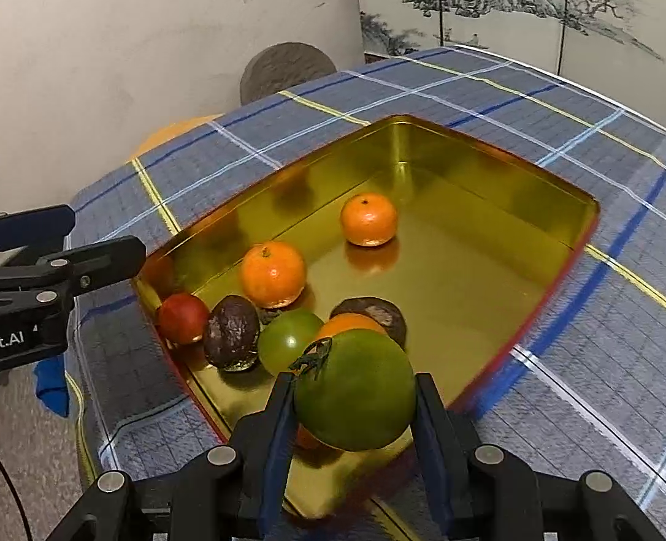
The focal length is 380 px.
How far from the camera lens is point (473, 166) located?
25.6cm

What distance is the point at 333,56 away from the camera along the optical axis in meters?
1.599

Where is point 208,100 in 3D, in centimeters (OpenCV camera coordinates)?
(-54.0, -73.6, 144.7)

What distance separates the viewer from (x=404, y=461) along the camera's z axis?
0.391ft

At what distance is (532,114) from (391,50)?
53.05 inches

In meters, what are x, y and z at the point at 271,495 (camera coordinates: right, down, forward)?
(-0.014, 0.048, 0.070)

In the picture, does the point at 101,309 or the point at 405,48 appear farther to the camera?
the point at 405,48

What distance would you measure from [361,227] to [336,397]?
0.501 feet

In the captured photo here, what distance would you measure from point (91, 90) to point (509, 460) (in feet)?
5.422

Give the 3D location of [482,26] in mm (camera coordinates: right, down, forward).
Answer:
(493, -840, 1009)

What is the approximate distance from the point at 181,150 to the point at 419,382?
0.407 meters

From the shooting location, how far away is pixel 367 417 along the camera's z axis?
0.095m

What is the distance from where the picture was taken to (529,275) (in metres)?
0.216

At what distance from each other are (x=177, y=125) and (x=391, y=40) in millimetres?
1050

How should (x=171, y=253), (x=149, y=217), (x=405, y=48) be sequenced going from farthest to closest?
(x=405, y=48), (x=149, y=217), (x=171, y=253)

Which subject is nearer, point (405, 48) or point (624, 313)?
point (624, 313)

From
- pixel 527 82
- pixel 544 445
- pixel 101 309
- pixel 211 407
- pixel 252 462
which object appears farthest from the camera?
pixel 527 82

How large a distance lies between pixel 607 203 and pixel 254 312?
0.290 meters

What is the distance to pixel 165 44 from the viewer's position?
120.3 cm

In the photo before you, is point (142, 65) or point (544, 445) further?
point (142, 65)

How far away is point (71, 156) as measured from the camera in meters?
1.245

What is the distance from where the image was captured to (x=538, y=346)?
0.183 metres

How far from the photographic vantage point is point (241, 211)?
236mm
